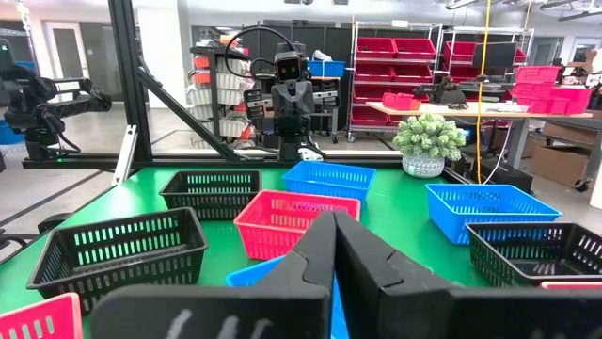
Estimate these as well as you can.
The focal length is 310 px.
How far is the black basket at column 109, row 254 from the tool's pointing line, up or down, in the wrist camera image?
Target offset 16.8 cm down.

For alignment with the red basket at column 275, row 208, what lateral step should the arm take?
About 5.1 cm left.

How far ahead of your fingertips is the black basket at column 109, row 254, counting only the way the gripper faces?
About 21.6 cm along the axis.

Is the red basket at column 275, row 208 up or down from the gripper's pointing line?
Move down.

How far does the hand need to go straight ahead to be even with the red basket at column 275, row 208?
It's 32.2 cm.

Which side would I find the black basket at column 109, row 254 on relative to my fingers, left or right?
Left, no doubt.

